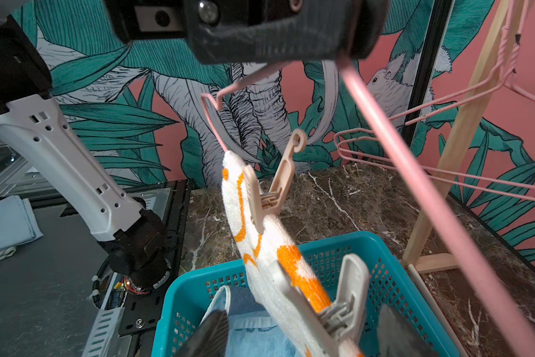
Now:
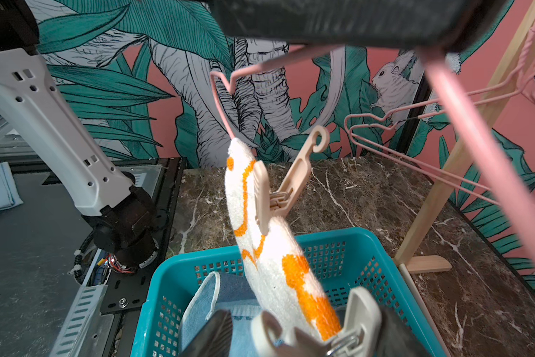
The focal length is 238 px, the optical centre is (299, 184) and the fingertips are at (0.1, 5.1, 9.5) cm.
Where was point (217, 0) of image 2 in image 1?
[191, 37]
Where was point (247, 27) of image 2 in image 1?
[215, 56]
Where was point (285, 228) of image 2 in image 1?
[277, 223]
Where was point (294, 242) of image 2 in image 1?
[286, 235]
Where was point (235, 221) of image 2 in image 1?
[234, 227]
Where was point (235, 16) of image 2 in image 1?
[205, 48]
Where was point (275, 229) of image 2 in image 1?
[269, 226]
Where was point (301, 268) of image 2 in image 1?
[293, 256]
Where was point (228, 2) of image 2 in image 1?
[199, 38]
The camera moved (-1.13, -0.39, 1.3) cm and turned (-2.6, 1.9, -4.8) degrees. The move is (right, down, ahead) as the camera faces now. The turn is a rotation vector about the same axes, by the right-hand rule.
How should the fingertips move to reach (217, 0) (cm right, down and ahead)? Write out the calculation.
Match in image 1: (191, 37)
Lens distortion: small, but non-square pixels can throw off triangulation
Estimated depth ≈ 8.1 cm
Right of the camera ≈ -2.8 cm
Down from the camera ≈ -5.8 cm
Offset = (right, down, depth) - fingertips = (-2.8, -5.8, 8.1) - (0.1, 5.1, 9.5) = (-2.9, -10.9, -1.4) cm
Between the fingers? no
